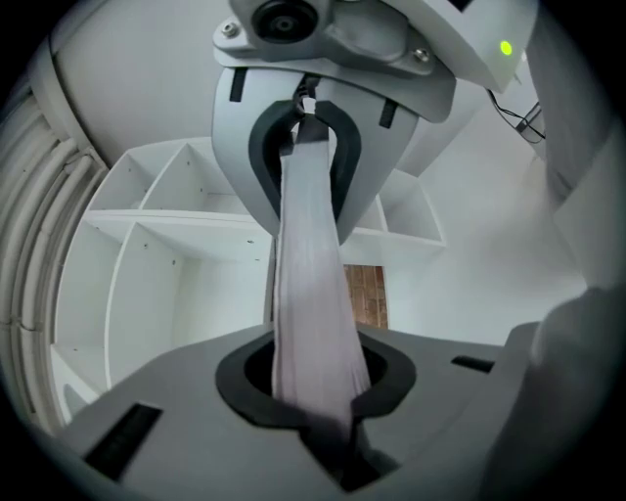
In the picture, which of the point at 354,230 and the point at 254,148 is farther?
the point at 354,230

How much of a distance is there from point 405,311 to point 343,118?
1.952 feet

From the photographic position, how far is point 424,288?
418 millimetres

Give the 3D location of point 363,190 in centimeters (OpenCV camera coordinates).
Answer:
(3.1, -3.6, 8.4)

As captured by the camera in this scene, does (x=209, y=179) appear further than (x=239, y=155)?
Yes

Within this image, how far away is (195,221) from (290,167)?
0.851 feet

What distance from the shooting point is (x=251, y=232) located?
0.265 m

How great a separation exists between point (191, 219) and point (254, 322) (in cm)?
33.1

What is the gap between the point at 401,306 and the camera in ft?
1.573

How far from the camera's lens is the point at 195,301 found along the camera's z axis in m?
0.376

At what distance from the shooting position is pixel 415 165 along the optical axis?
500mm

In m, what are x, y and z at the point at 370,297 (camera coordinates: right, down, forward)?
(0.245, 0.211, 0.590)

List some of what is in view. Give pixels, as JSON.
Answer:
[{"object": "book", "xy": [311, 293]}]

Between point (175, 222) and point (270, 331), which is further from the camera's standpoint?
point (175, 222)

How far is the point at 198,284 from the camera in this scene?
0.399m

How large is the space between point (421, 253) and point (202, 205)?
31.10 inches

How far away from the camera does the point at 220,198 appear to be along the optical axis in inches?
20.74

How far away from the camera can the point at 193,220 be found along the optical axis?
0.773 ft
